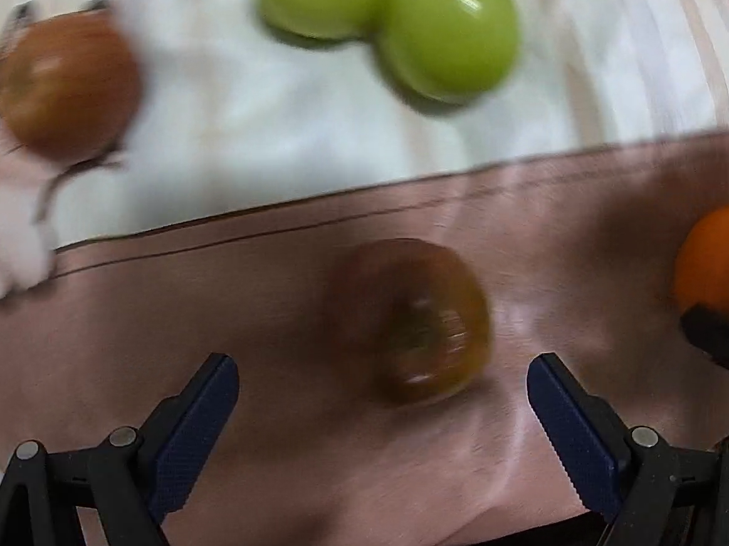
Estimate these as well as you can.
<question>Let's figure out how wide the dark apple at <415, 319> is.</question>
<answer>5.5 centimeters</answer>
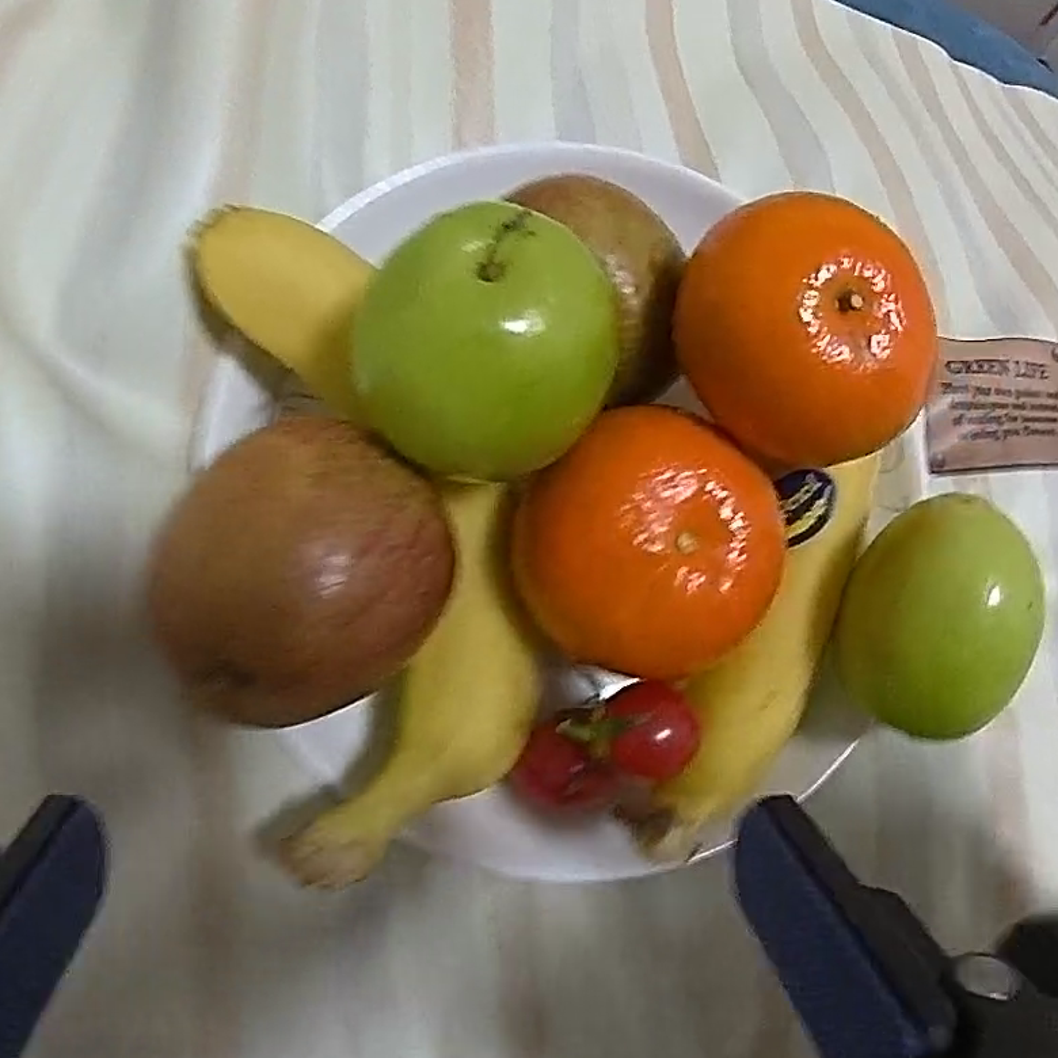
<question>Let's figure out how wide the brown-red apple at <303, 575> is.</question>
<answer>5.8 centimeters</answer>
